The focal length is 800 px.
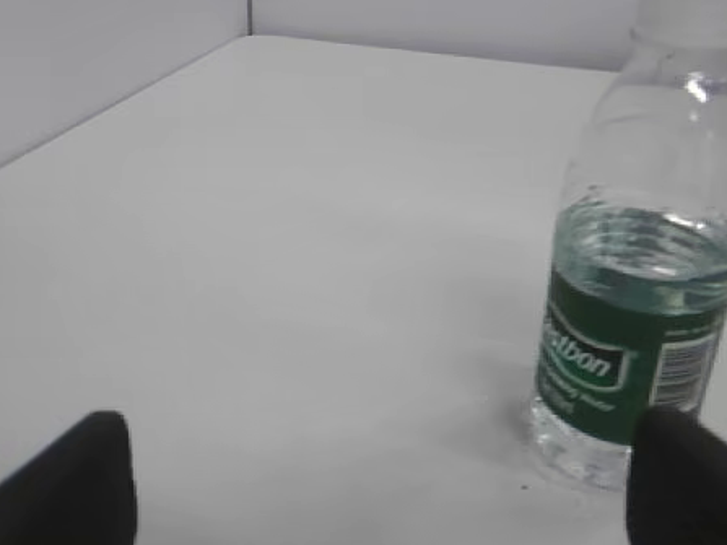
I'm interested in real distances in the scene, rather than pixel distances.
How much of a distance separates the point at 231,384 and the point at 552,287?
0.14 metres

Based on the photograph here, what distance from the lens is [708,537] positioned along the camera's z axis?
96mm

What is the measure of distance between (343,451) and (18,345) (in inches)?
6.10

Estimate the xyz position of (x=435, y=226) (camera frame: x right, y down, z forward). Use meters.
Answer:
(0.042, -0.027, 0.469)

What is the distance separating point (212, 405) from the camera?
0.32 m

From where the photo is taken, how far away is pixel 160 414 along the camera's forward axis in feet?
1.05

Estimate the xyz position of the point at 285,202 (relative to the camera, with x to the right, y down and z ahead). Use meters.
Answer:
(-0.048, -0.043, 0.490)

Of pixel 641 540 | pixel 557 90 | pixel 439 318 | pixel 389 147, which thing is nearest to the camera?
pixel 641 540

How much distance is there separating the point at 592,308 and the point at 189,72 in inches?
21.30

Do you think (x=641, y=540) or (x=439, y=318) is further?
(x=439, y=318)

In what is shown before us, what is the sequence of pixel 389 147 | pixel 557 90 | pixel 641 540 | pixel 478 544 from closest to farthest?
pixel 641 540 < pixel 478 544 < pixel 389 147 < pixel 557 90

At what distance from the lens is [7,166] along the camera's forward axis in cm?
51.7

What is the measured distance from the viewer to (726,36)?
0.740 ft

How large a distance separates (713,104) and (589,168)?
42 millimetres

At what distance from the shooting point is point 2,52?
500 millimetres

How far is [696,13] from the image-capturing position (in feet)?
0.73

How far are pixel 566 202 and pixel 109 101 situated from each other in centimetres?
45.4

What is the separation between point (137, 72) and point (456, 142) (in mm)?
271

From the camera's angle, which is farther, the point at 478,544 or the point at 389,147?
the point at 389,147

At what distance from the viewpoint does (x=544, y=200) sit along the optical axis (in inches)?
19.73

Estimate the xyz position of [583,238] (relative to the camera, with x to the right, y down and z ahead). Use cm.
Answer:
(7.2, -1.1, 26.2)

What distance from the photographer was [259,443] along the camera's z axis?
30.7cm

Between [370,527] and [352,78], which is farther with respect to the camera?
[352,78]
